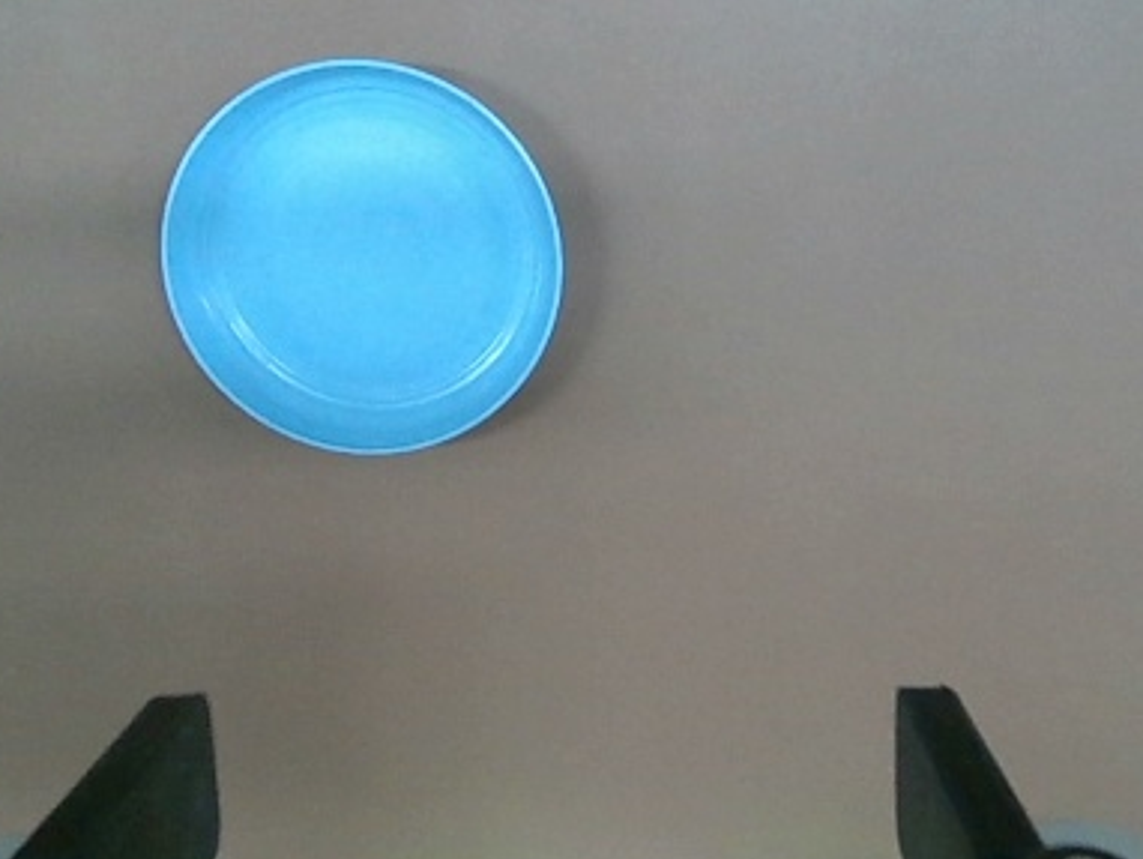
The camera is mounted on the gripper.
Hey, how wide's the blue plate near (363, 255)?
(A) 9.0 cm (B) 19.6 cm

(B)

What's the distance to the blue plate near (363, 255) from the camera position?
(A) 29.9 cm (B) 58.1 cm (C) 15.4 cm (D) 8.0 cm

(B)

